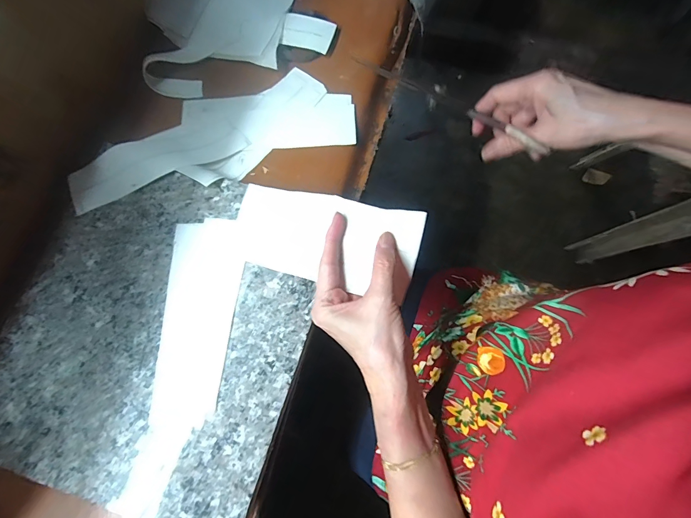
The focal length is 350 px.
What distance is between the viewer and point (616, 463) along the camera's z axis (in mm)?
164

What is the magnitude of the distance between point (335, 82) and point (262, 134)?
0.104 meters

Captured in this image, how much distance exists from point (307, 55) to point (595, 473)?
0.431m

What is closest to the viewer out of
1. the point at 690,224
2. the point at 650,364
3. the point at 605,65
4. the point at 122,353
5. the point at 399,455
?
the point at 650,364

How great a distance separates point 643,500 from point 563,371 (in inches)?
3.02

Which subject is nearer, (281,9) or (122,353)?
(122,353)

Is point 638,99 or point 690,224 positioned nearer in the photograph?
point 638,99

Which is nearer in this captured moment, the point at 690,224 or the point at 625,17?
the point at 690,224

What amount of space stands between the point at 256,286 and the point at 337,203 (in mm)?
108

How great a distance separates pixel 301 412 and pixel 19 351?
1.106 metres

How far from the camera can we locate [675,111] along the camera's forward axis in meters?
0.273

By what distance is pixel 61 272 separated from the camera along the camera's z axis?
328 millimetres

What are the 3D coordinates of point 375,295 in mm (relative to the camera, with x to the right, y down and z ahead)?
(23, 28, 267)

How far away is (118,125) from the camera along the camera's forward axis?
1.198ft

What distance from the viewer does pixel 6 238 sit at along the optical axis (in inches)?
12.77

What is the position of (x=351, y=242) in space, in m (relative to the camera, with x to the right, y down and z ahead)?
(0.005, -0.015, 0.308)

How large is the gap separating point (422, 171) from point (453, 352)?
0.779 metres

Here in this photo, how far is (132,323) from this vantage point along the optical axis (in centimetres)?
31.7

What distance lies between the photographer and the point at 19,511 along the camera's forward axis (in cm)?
30.5

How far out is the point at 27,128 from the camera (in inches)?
12.27

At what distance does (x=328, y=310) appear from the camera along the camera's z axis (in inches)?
10.95

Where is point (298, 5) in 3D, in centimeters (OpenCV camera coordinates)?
(-5.7, -30.6, 42.2)

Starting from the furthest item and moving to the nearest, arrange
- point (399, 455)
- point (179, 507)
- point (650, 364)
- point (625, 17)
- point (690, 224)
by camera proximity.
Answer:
point (625, 17) → point (690, 224) → point (179, 507) → point (399, 455) → point (650, 364)
